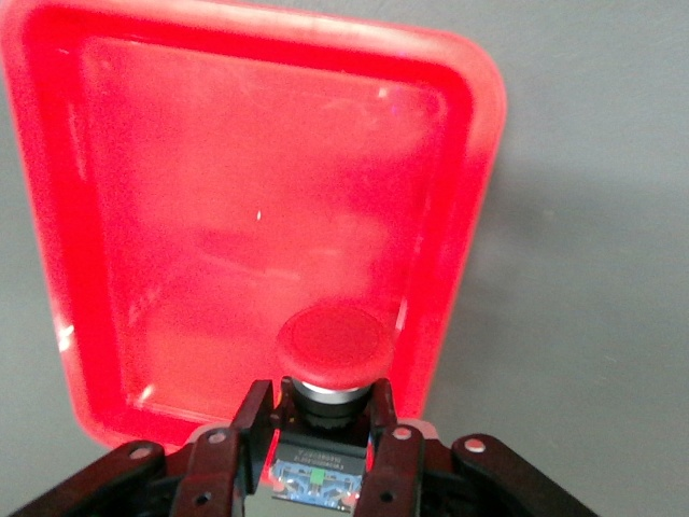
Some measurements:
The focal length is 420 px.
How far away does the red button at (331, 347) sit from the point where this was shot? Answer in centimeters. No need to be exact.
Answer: Approximately 14 cm
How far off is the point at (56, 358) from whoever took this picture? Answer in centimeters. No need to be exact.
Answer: Approximately 35 cm
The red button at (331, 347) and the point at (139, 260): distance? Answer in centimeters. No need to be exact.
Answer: Approximately 22 cm
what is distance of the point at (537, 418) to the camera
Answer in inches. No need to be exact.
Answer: Approximately 12 in
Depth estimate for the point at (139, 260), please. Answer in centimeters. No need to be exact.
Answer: Approximately 30 cm
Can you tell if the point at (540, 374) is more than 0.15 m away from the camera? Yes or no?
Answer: Yes
